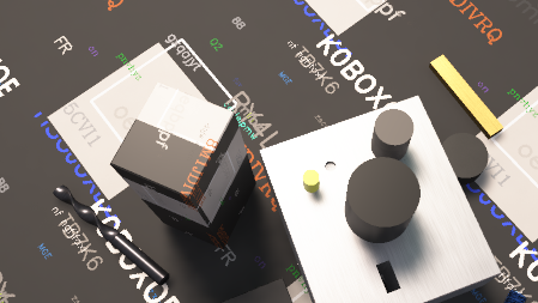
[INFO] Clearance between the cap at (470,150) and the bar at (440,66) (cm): 1.1 centimeters
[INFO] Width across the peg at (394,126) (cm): 2.3 centimeters
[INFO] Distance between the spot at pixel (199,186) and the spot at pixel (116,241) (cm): 12.8 centimeters
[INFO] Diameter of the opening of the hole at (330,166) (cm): 0.7 centimeters
